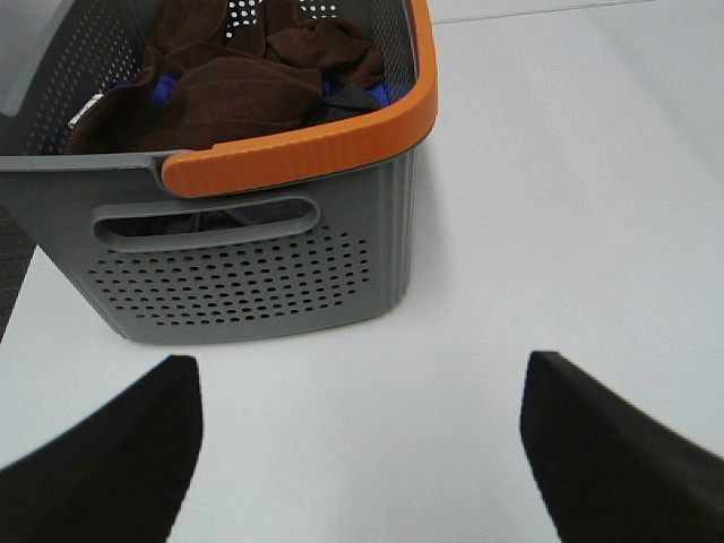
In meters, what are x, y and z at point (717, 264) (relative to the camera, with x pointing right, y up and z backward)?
(0.276, -0.014, -0.435)

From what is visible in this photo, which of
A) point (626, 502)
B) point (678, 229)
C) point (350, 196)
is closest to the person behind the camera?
point (626, 502)

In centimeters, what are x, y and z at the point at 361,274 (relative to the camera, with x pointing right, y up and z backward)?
(0.1, -1.8, -36.7)

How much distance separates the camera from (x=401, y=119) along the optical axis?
27.6 cm

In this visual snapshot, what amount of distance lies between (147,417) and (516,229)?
0.416 m

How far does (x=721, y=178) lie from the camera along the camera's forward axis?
1.621ft

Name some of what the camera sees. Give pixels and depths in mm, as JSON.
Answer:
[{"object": "dark brown towel", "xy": [232, 97], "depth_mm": 406}]

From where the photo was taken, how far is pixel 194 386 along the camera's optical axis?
0.115 m

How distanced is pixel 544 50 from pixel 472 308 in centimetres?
37.1

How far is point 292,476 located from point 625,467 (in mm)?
303

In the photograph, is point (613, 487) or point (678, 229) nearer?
point (613, 487)

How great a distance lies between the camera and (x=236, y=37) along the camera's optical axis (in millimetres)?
565

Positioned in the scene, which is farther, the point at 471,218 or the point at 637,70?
the point at 637,70

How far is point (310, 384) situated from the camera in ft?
1.283

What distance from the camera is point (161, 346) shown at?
417 millimetres

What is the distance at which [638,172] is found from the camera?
1.659 ft

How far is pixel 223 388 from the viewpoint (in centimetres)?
39.2

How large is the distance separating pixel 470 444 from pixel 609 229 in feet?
0.731
